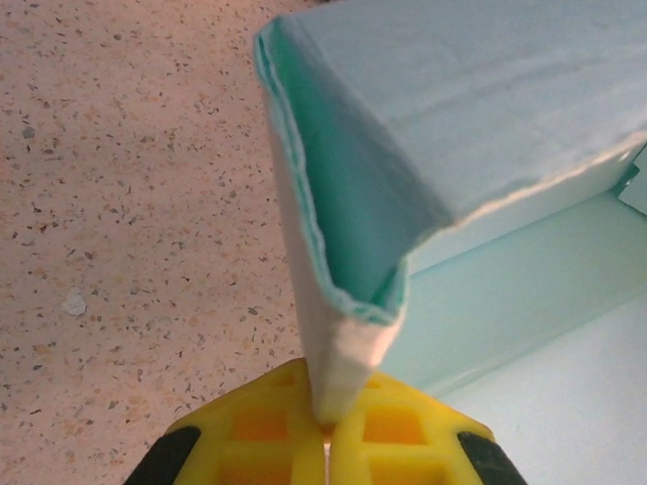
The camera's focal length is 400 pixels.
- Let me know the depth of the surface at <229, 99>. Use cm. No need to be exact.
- 21 centimetres
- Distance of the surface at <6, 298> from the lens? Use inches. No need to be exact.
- 6 inches
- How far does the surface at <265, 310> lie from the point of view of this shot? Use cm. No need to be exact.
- 19 centimetres
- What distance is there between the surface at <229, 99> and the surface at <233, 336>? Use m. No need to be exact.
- 0.12 metres
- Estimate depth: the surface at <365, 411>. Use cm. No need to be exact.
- 7 centimetres
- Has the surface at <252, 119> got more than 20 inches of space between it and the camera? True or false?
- False
